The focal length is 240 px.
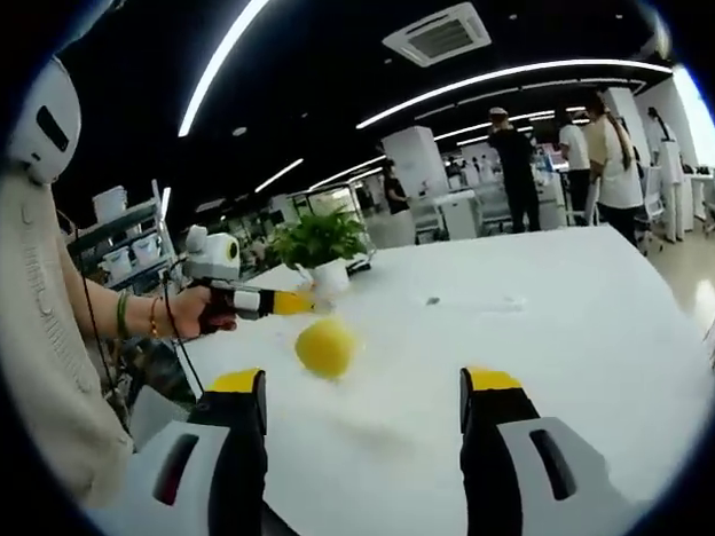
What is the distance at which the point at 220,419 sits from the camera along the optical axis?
0.064 meters

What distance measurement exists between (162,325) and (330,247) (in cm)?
66.9

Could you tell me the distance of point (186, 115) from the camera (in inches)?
63.91

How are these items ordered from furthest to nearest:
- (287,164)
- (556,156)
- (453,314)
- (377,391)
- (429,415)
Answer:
(287,164), (556,156), (453,314), (377,391), (429,415)

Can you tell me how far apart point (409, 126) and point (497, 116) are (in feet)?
11.557

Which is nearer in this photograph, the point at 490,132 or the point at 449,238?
the point at 490,132

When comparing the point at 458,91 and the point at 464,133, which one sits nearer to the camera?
the point at 458,91

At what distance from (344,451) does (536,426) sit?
1.063 ft

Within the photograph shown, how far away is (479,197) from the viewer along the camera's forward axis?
2.886m

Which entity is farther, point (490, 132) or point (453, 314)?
point (490, 132)

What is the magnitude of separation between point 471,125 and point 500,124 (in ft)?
12.108

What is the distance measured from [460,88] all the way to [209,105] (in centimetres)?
439.1

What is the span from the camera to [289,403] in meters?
0.408

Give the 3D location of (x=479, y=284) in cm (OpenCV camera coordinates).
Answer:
(34.8, 4.8, 62.9)

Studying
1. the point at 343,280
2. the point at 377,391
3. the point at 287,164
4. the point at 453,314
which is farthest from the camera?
the point at 287,164

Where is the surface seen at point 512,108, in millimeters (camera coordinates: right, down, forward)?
(3635, -3769, 3882)

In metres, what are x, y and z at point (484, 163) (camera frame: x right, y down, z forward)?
(3.026, -2.517, 4.845)

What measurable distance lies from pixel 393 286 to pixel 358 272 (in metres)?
0.321

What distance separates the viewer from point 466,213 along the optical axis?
2.945 m

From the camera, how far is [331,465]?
255 millimetres

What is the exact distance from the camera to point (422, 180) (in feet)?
17.237

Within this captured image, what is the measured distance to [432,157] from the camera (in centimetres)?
518.9

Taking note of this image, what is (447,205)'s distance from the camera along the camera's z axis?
306.1cm
